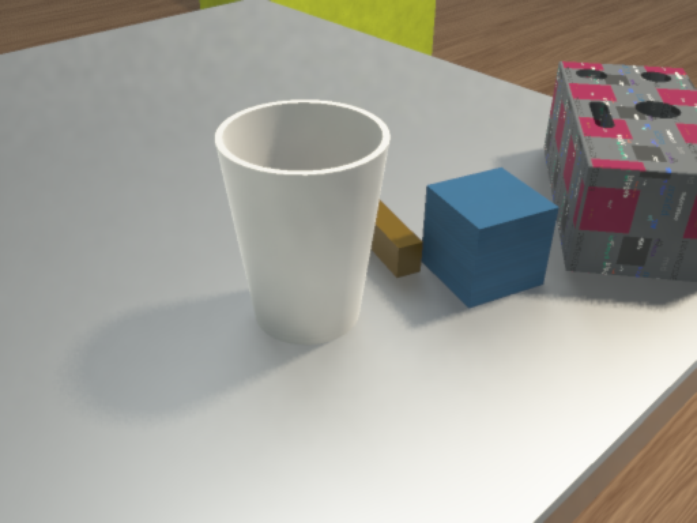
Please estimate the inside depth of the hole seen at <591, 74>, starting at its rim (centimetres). 0.5
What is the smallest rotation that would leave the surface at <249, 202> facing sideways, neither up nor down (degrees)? 7
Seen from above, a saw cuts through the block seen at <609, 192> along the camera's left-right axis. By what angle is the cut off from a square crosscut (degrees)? 7
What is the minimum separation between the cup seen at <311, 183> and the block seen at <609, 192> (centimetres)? 10.9
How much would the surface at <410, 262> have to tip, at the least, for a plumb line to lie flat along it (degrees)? 0
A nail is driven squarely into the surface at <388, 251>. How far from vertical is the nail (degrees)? 89
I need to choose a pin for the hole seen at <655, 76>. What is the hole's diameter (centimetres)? 1.9
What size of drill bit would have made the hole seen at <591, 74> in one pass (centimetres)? 2.0
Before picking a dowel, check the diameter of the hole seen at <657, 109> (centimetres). 2.5
